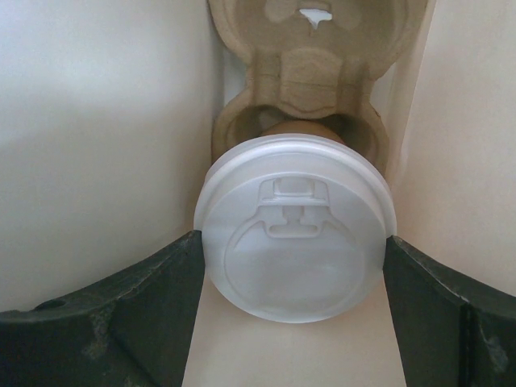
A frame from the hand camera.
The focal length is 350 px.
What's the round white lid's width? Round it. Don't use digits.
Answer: eight centimetres
